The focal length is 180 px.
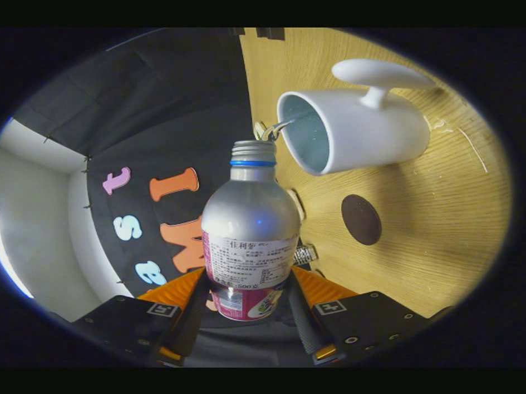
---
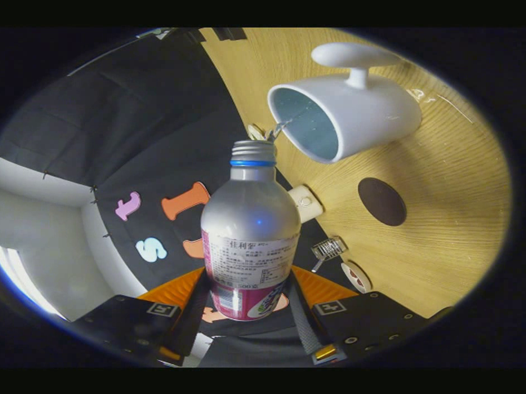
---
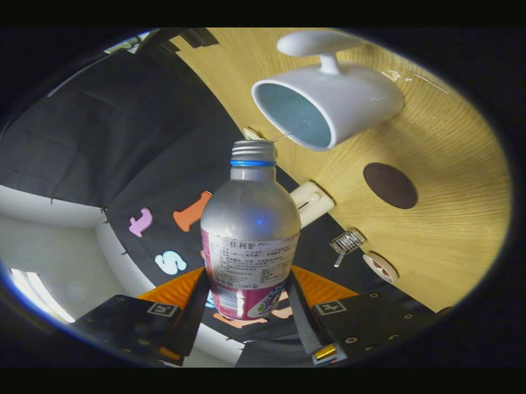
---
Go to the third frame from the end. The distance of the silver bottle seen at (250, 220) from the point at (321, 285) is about 6.9 cm.
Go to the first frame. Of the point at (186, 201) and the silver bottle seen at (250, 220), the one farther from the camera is the point at (186, 201).
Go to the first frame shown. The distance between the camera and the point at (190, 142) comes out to 81.6 cm.
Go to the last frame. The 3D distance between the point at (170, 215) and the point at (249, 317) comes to 93.6 cm.
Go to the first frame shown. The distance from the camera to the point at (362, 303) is 6.5 cm.
